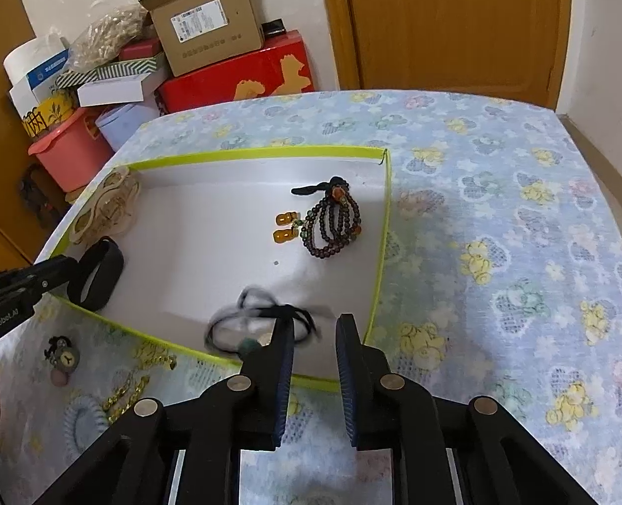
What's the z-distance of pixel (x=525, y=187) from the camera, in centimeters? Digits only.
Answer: 19.0
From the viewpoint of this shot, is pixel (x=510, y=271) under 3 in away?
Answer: Nope.
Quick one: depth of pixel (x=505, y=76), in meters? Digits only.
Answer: 0.784
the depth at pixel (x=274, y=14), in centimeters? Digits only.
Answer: 67.0
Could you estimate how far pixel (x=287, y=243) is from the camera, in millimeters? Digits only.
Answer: 198
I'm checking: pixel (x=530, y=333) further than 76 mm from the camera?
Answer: Yep.
